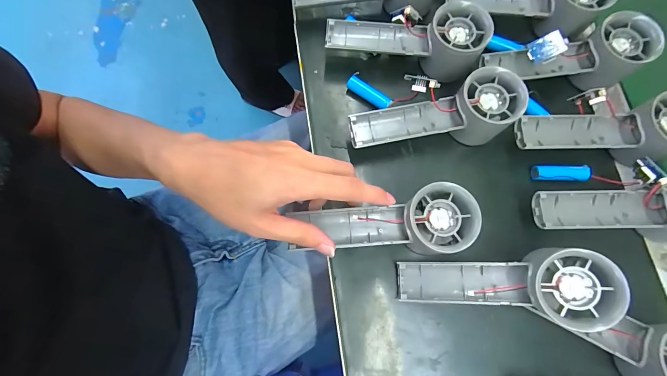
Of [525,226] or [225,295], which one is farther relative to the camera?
[225,295]

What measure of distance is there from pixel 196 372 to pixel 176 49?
3.798 ft

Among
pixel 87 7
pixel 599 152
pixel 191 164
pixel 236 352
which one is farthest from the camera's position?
pixel 87 7

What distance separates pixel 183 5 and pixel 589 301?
1.40 meters

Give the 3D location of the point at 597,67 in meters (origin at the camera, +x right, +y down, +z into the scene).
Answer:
(0.261, -0.119, 0.317)

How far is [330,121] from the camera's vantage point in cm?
33.8

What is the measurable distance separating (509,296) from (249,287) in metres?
0.32

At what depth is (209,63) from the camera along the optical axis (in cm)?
121.4

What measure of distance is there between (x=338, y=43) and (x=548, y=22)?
0.23 meters

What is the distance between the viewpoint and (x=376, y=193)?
0.831 ft

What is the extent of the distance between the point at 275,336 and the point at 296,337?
4.1cm

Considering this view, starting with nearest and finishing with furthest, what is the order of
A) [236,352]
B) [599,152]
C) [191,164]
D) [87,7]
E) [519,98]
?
[191,164] < [519,98] < [599,152] < [236,352] < [87,7]

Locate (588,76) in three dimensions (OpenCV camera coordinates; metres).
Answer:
(0.259, -0.114, 0.326)

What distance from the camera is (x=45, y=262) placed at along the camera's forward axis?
250 millimetres

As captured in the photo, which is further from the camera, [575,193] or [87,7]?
[87,7]

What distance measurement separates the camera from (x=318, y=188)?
231 millimetres

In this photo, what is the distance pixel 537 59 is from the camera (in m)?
0.31

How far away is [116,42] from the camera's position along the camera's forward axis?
113.8cm

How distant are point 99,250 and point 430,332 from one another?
310 millimetres

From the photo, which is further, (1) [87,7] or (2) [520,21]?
(1) [87,7]

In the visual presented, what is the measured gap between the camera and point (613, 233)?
31.4 centimetres

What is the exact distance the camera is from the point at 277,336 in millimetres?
426

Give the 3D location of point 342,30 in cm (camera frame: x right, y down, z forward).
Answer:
(0.9, -16.3, 33.2)
